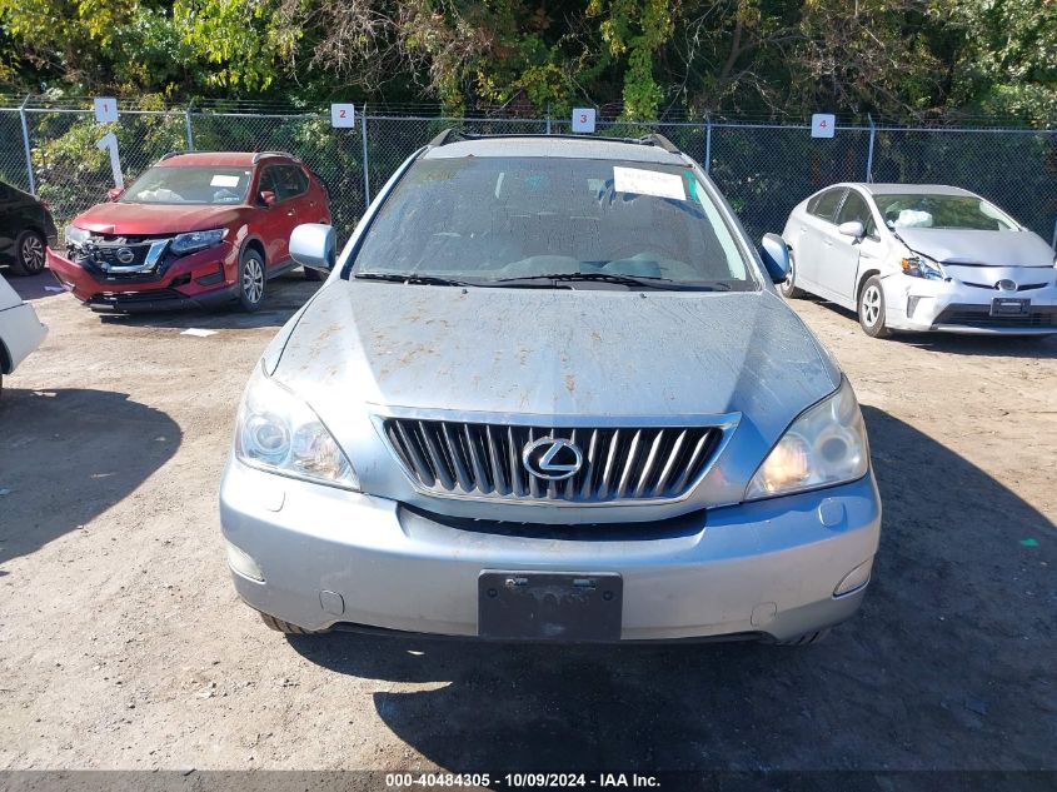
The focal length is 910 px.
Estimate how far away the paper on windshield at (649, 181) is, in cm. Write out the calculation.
Endpoints: (613, 178), (684, 187)
Actual size ~ 33.3 cm
Size in the image = sqrt((684 - 613)**2 + (187 - 178)**2) = 72 px
Distance from the camera = focal length * actual size / size in the image = 910 * 33.3 / 72 = 420.9 cm
